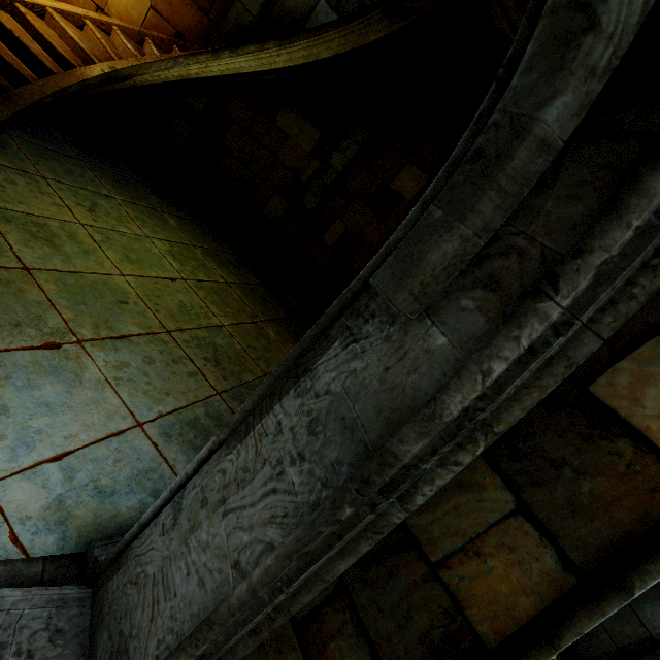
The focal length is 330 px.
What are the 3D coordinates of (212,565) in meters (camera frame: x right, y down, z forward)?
(-0.46, 0.93, 1.30)

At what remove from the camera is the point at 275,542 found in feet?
3.68

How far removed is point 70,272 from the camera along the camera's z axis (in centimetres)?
405

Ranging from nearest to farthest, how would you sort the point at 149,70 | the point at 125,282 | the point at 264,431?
the point at 264,431
the point at 125,282
the point at 149,70

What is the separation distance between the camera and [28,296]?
11.2 feet

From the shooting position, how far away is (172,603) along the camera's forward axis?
4.60 ft

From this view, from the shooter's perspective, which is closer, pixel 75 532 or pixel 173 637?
pixel 173 637

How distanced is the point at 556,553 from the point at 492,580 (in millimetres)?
304

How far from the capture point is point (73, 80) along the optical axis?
4.71 m

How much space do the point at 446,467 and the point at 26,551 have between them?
8.84 feet

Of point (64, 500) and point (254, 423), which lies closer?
point (254, 423)

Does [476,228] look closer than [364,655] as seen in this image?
Yes

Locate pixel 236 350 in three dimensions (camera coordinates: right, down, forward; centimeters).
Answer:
(-148, 32, 524)

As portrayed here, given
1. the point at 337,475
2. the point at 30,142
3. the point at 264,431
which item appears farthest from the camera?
the point at 30,142

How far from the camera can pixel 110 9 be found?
6.27 meters

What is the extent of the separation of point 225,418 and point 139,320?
67.0 inches

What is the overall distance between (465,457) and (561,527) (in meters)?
0.81

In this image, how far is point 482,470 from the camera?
61.5 inches

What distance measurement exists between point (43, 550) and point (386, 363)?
265cm

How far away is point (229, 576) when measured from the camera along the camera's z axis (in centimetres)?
122

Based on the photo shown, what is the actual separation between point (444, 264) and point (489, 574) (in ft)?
4.74

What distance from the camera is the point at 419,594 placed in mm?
1623

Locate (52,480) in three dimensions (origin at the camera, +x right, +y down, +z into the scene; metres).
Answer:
(-2.05, 1.10, 2.43)
